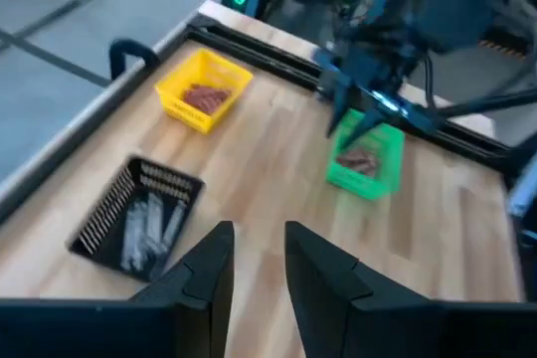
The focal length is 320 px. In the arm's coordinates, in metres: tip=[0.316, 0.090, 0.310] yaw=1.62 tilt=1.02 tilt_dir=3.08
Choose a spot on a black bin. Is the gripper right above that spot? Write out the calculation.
Black bin: at (143, 178)
Spot straight below the gripper: below the picture
Error right in the picture ≈ -0.093 m
Error up in the picture ≈ 0.239 m
Picture right, in the arm's axes = (cos(yaw), sin(yaw)) = (cos(1.62), sin(1.62)) = (-0.049, 0.999)
Picture up, in the arm's axes = (-sin(yaw), cos(yaw)) = (-0.999, -0.049)
Move = error right · picture right + error up · picture up = -0.093 · (-0.049, 0.999) + 0.239 · (-0.999, -0.049) = (-0.234, -0.105) m
Goal = tip + move = (0.316, 0.090) + (-0.234, -0.105) = (0.082, -0.015) m
Length of the move = √((-0.234)² + (-0.105)²) = 0.256 m
Lined up (within 0.02 m)? 0.256 ≥ 0.02, so no
